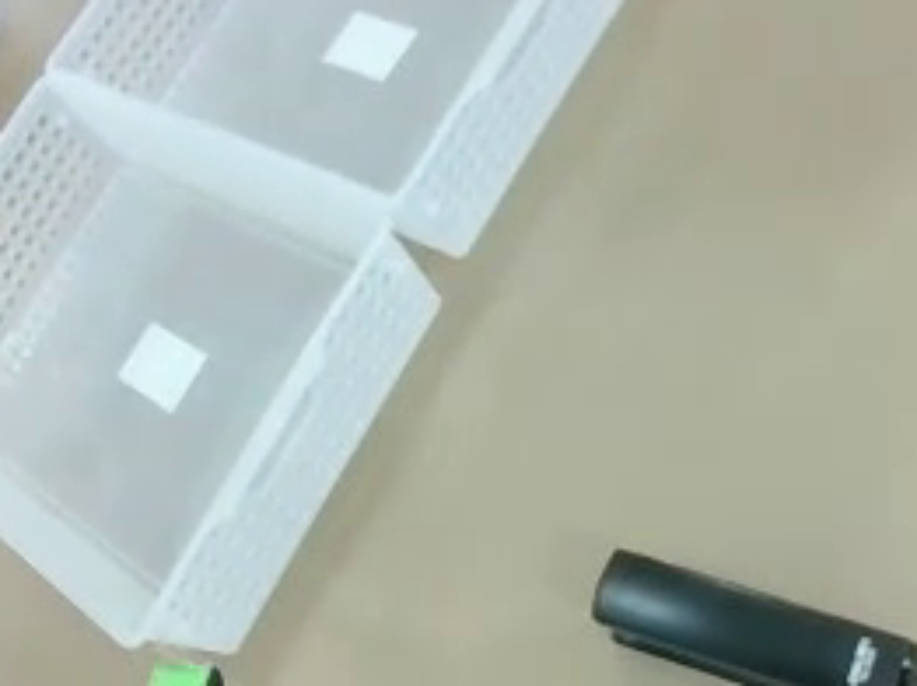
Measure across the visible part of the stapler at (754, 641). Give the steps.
True size ≈ 3.3 cm
Opposite edges: (740, 685), (769, 595)
Size in the image = √((769 − 740)² + (685 − 595)²) = 95 px
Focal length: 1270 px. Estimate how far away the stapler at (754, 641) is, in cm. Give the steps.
Distance = focal length × true size ÷ size in the image = 1270 × 3.3 ÷ 95 = 44.1 cm
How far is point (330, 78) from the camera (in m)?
0.69
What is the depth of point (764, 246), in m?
0.54
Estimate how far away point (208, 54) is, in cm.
73.8
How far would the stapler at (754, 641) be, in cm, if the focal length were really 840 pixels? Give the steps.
Distance = focal length × true size ÷ size in the image = 840 × 3.3 ÷ 95 = 29.2 cm
